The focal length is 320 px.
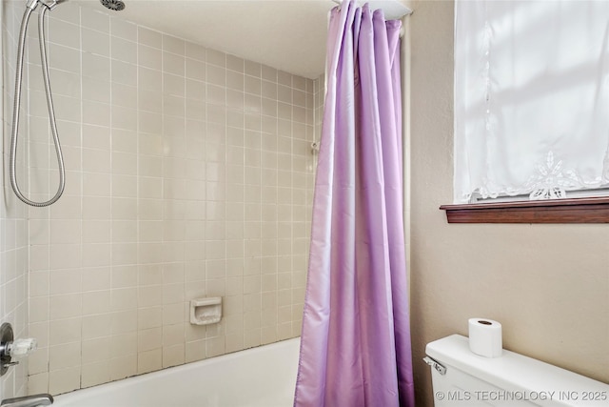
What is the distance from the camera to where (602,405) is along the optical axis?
75cm

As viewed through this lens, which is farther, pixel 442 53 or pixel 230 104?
pixel 230 104

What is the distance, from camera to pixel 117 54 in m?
1.53

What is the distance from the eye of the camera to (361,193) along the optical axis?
130cm

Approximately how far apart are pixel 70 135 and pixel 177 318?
39.7 inches

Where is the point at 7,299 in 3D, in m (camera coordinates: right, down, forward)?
(-0.99, 0.32, 1.06)

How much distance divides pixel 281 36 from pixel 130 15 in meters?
0.72

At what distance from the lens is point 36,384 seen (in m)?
1.34

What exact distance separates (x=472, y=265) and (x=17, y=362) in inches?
61.3

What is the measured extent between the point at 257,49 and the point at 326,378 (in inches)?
66.2

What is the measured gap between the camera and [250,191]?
6.24 feet

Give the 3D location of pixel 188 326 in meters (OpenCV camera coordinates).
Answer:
(-0.62, 0.65, 1.69)

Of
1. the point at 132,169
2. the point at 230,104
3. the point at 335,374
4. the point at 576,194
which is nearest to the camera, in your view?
the point at 576,194

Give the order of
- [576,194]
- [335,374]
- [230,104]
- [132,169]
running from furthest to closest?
[230,104] → [132,169] → [335,374] → [576,194]

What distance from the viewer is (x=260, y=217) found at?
6.35 ft

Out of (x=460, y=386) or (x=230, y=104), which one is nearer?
(x=460, y=386)

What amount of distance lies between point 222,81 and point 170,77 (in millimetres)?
280

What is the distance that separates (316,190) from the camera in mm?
1183

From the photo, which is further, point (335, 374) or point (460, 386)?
point (335, 374)

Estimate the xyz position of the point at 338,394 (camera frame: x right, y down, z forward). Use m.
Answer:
(0.13, 0.72, 1.21)

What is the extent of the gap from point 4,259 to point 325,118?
1.18m

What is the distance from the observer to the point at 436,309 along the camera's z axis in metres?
1.28

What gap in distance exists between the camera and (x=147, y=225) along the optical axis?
5.20 ft
